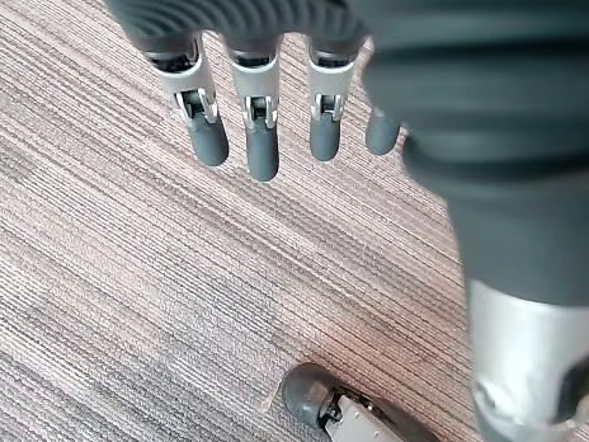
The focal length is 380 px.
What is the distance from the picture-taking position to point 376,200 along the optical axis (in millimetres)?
487

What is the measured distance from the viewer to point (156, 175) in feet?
1.531

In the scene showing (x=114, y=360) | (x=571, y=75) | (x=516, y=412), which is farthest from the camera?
(x=114, y=360)

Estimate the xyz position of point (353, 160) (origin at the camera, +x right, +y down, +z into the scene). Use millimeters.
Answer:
(77, -79, 497)

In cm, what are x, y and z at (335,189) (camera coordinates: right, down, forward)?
(5.3, -4.0, 48.5)

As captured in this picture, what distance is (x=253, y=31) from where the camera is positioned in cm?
8.5

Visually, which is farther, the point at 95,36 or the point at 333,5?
the point at 95,36

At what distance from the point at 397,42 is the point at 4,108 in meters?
0.567

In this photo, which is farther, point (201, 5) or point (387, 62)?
point (201, 5)

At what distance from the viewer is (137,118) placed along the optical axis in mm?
481

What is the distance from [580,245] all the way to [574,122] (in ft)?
0.051

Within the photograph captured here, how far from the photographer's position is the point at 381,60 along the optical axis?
2.05 inches

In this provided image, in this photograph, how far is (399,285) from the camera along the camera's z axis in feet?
1.510

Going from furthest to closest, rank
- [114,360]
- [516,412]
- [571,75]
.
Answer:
[114,360], [516,412], [571,75]

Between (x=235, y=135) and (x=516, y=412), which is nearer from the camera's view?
(x=516, y=412)

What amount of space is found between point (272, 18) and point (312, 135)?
10.3 centimetres

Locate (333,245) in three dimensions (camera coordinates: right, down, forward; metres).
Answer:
(0.048, 0.030, 0.466)

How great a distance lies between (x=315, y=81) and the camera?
146mm

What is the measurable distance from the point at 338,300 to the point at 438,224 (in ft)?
0.536

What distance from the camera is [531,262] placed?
51 mm

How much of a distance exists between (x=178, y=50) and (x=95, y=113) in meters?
0.438

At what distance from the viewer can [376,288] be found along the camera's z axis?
0.457m
